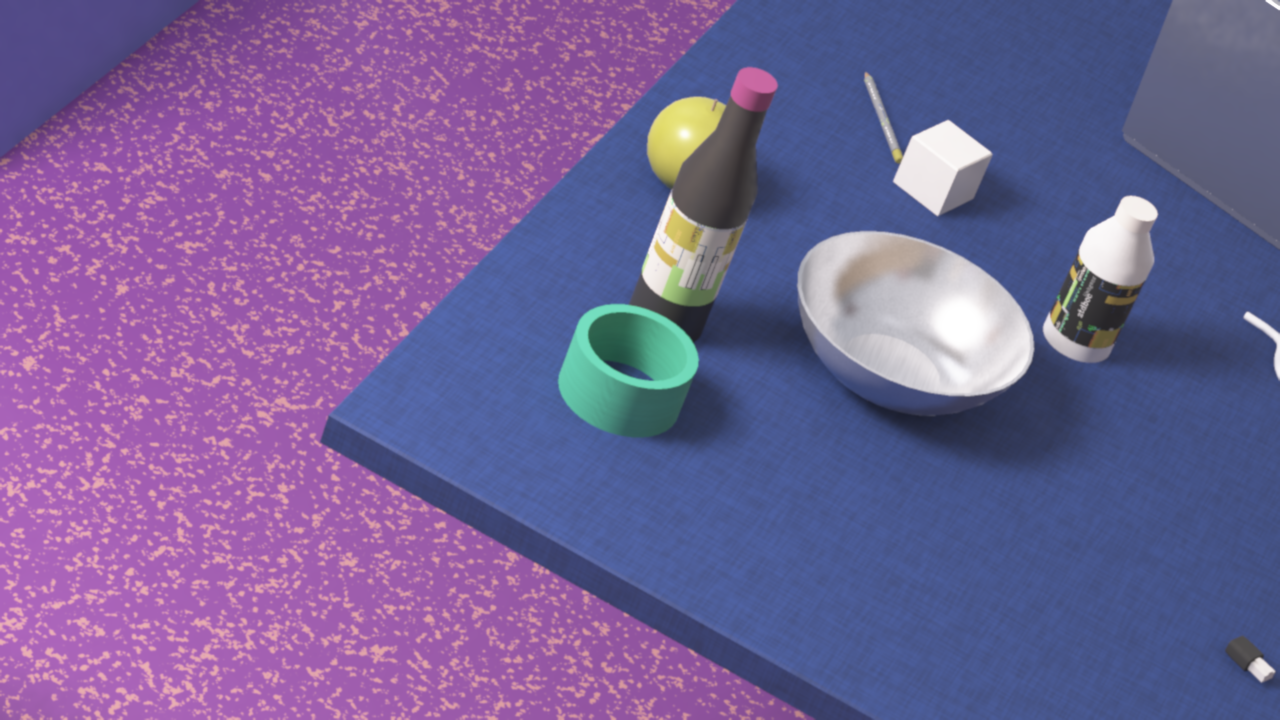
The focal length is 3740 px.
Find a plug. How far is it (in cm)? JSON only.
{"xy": [1249, 658], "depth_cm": 272.7}
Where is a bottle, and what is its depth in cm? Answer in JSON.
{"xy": [707, 212], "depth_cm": 275.2}
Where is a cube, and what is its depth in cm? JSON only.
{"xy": [942, 167], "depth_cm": 304.5}
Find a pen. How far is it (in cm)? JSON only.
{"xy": [883, 118], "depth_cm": 314.2}
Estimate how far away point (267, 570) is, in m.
3.450
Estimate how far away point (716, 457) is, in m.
2.744
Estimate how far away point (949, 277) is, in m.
2.925
